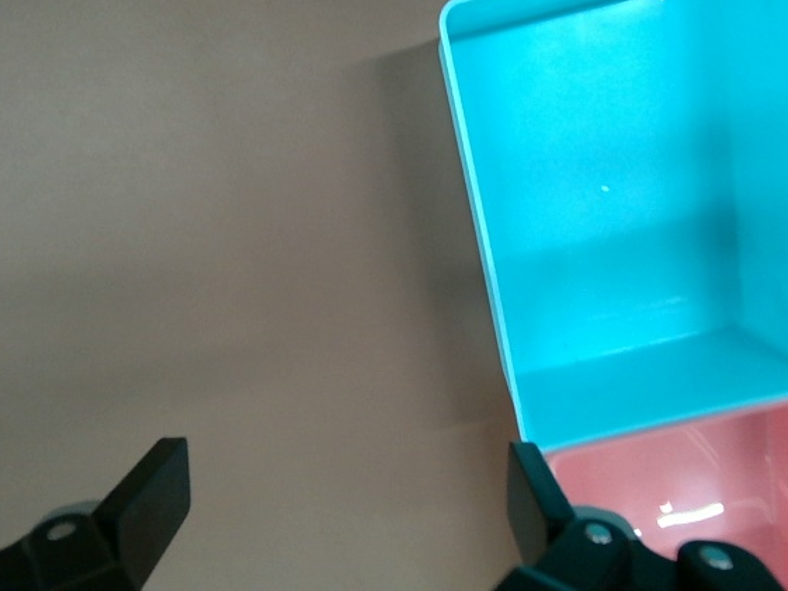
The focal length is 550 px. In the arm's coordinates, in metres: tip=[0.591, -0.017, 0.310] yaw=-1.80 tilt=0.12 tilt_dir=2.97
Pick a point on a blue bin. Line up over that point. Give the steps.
Blue bin: pixel (642, 96)
Where the gripper would land: (369, 245)
Error right in the image ≈ 0.223 m
Error up in the image ≈ 0.120 m
Image right, in the arm's axes = (cos(yaw), sin(yaw)) = (cos(-1.80), sin(-1.80)) = (-0.227, -0.974)
Image up, in the arm's axes = (-sin(yaw), cos(yaw)) = (0.974, -0.227)
Move = error right * image right + error up * image up = 0.223 * (-0.227, -0.974) + 0.120 * (0.974, -0.227) = (0.066, -0.244) m
Goal = tip + move = (0.591, -0.017) + (0.066, -0.244) = (0.657, -0.261) m
Distance to move = sqrt(0.066^2 + (-0.244)^2) = 0.253 m
Already lined up (within 0.02 m)? 0.253 >= 0.02, so no
